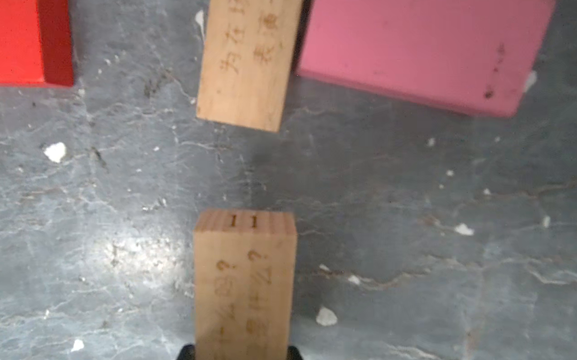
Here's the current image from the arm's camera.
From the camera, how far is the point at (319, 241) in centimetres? Roughly 11.3 centimeters.
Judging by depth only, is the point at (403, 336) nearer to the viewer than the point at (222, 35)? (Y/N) N.
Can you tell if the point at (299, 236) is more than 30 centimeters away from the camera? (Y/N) N.
